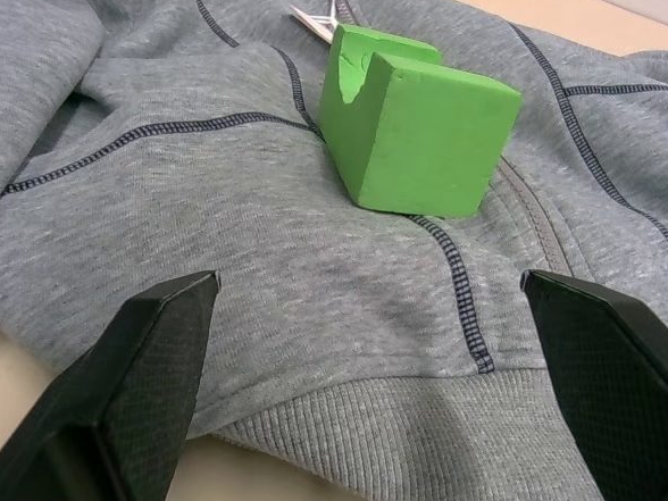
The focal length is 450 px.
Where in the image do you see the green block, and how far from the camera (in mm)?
(417,116), 138 mm

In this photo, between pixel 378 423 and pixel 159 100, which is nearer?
pixel 378 423

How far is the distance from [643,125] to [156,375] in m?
0.231

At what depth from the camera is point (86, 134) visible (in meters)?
0.153

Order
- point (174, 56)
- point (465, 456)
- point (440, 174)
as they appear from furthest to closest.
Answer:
point (174, 56), point (440, 174), point (465, 456)

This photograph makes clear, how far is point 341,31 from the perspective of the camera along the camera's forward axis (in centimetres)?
18.2

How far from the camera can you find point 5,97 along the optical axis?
14.8 centimetres

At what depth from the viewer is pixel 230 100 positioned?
0.583 feet

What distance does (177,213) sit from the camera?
0.421 feet

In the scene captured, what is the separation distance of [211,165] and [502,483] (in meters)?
0.122

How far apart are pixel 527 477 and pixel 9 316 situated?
139 mm

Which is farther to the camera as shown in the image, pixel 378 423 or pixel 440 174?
pixel 440 174

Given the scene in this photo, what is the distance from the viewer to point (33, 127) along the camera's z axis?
0.480ft

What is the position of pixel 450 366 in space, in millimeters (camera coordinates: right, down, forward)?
(33, 33, 127)

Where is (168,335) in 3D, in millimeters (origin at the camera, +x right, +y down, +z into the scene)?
(-27, 14, 75)

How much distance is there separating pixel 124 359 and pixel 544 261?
142 millimetres

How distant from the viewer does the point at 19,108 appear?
0.148m

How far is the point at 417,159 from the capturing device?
0.479ft
